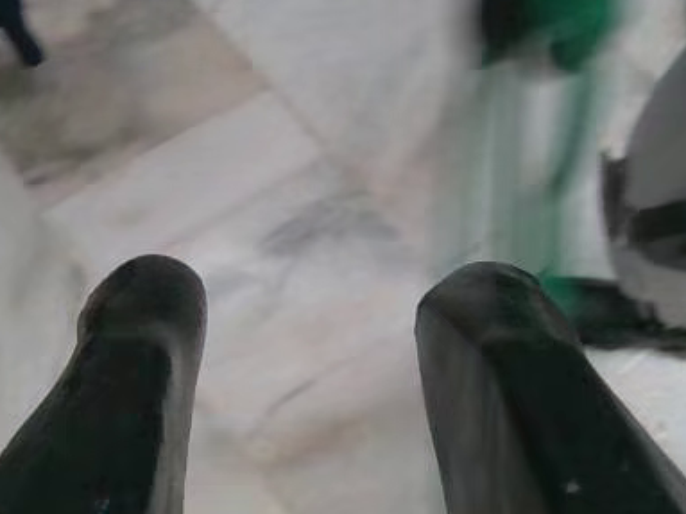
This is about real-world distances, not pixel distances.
Tell me how far it is between the point at (285,423) and the point at (344,67). Answer: About 417 millimetres
Is the distance from the camera to the point at (380,398) greater than the distance to the point at (344,67)? Answer: Nope
Estimate the camera's range to the point at (206,235). Answer: About 807 millimetres
Between the point at (380,398) and the point at (305,36), what's the distance? Answer: About 440 millimetres
I'd like the distance from the camera to the point at (169,31). Answer: About 893 millimetres
In this picture, how far from the camera is the point at (305,36)? Answer: About 873 millimetres
Would you say the point at (351,181) lies more than 2000 millimetres from where the camera is? Answer: Nope
If you stretched a string from the point at (351,181) straight to the point at (206,235), how long would it be? Answer: About 174 millimetres
